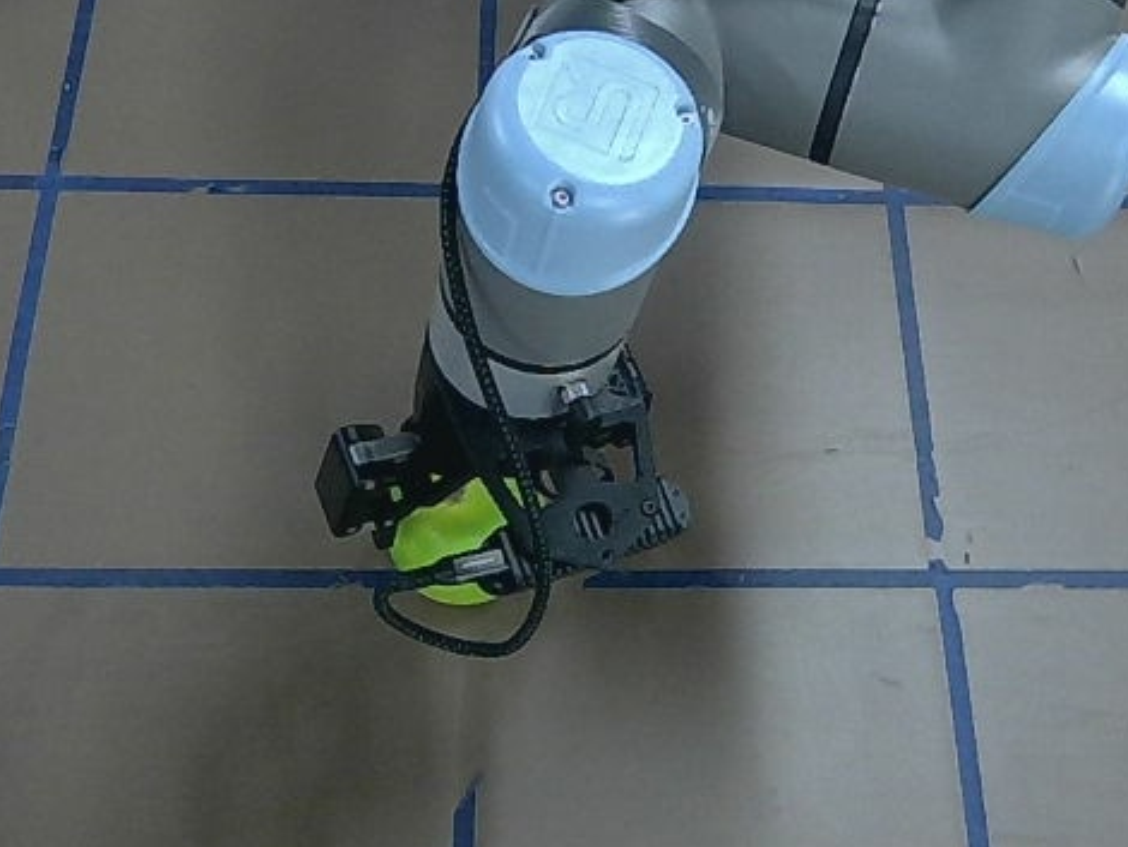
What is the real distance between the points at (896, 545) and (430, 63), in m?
0.400
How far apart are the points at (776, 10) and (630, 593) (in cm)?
36.4
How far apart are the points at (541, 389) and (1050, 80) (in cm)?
21.4
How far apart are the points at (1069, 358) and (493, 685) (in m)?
0.369
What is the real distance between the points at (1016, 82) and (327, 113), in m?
0.518
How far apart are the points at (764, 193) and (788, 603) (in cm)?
25.3
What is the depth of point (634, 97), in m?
0.536
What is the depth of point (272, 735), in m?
0.805
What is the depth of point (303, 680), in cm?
82.4
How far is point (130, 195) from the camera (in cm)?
95.6
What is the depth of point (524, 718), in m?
0.819
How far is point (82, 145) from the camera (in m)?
0.974
